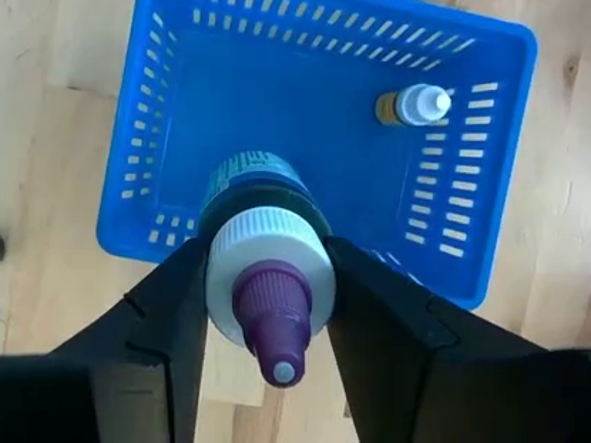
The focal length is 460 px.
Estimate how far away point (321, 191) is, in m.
0.232
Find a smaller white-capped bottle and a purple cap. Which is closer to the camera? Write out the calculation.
Smaller white-capped bottle: at (413, 107), depth ~ 19.3 cm
Purple cap: at (271, 288), depth ~ 8.4 cm
Compare the depths: 8.4 < 19.3
Answer: purple cap
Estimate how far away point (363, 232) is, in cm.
23.4
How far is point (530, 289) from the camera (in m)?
0.244
